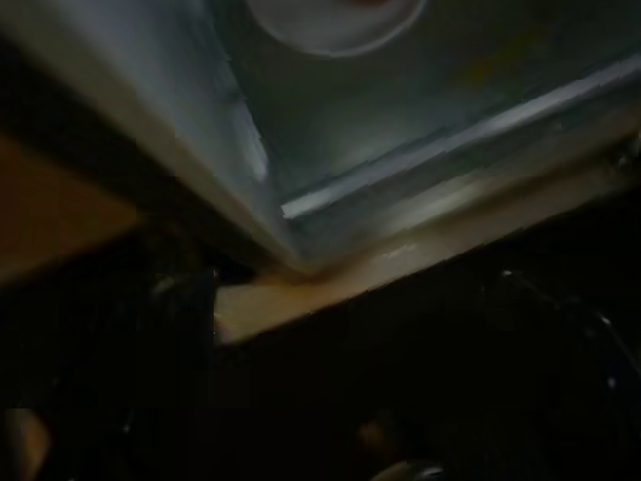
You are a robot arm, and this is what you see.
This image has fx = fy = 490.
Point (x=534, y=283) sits 0.093 m from the camera.
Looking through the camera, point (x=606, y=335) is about 0.075 m away.
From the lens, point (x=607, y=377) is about 0.070 m away.
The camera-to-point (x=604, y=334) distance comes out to 0.076 m.
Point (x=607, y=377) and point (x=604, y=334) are 0.008 m apart.
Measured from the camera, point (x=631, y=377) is 0.069 m away.
